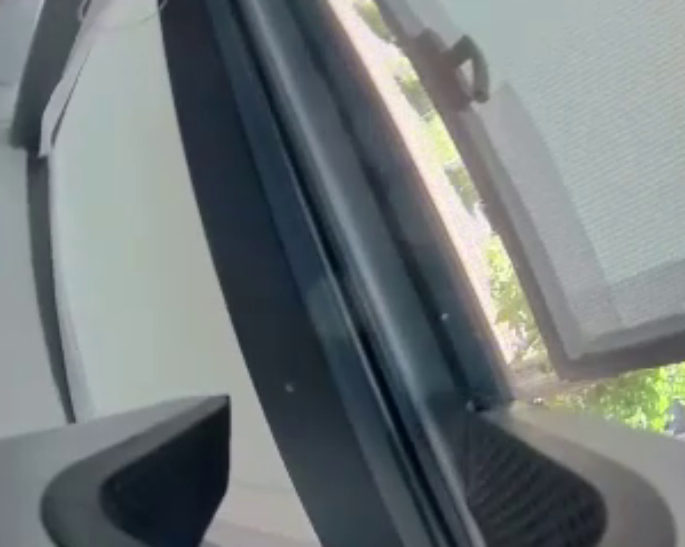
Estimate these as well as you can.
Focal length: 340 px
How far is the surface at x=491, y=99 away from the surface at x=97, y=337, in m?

0.74 metres.

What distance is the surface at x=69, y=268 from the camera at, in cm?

62 centimetres.

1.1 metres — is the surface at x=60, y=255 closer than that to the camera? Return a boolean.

True

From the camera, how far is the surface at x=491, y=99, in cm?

37 centimetres.

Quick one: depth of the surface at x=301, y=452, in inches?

6 inches.

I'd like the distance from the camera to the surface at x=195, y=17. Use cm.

17 centimetres.

